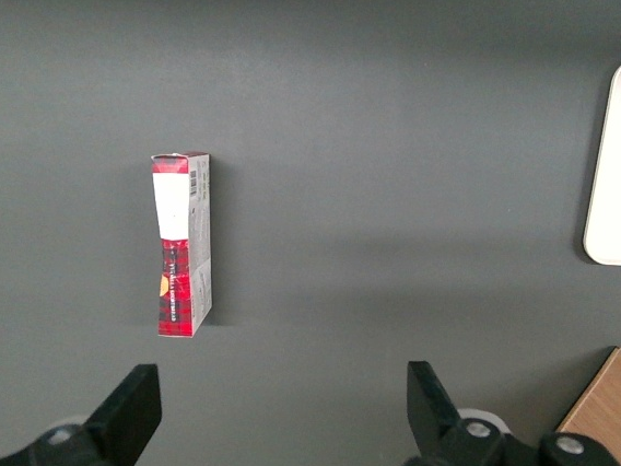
Q: Estimate depth: point [340, 298]. I need it in centimetres. No need to be exact. Say it as you would aloud.
A: fifty-seven centimetres
Q: Point [379, 384] — depth (centimetres)? No need to be exact. Say it as you would aloud.
A: sixty centimetres
Q: Camera-to-point [538, 206] range (centimetres)? No need to be exact. Say it as you would aloud.
A: fifty-four centimetres
Q: How far does the camera sit from point [119, 291] (centimetres)? No need to be exact. Say it as you would aloud.
A: fifty-seven centimetres
Q: Let me know the depth of point [449, 339]. I need it in centimetres. No need to be exact. Say it as you would aloud.
A: fifty-eight centimetres
